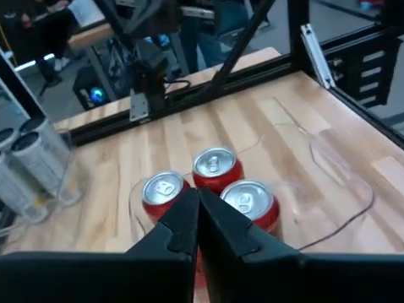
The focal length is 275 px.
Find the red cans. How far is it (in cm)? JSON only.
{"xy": [214, 166], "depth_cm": 33.7}
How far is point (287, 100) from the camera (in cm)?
60.1
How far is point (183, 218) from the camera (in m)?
0.077
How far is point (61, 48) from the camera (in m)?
3.592
